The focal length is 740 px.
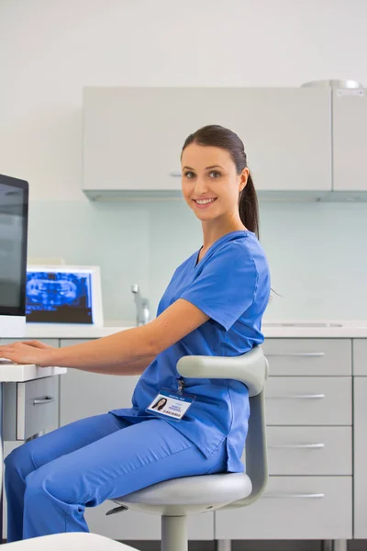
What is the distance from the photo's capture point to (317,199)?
3.43m

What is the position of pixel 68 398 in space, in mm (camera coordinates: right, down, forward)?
(-440, 468, 2826)

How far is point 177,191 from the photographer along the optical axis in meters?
3.16

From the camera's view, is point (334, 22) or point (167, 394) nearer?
point (167, 394)

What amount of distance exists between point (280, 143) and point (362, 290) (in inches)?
32.2

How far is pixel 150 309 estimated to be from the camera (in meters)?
3.41

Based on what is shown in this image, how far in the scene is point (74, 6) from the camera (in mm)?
3467

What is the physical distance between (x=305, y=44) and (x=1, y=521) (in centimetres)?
265

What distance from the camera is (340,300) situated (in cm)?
343

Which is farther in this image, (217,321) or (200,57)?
(200,57)

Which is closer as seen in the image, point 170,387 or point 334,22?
point 170,387

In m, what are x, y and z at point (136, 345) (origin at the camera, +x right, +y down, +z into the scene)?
(-0.10, 0.15, 1.57)

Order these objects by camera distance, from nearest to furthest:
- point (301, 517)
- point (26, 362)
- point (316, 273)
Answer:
point (26, 362), point (301, 517), point (316, 273)

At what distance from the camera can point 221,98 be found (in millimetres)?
3139

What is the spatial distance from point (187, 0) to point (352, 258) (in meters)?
1.44

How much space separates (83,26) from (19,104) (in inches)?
18.5

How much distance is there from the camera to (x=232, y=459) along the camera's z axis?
1565 millimetres

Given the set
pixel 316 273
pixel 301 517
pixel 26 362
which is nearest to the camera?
pixel 26 362

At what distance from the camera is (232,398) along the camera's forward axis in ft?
5.19

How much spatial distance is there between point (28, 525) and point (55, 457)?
0.26m

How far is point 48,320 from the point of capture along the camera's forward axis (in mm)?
3121

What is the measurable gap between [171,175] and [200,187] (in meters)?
1.42

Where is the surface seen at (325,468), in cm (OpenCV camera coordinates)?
(53, 73, 278)
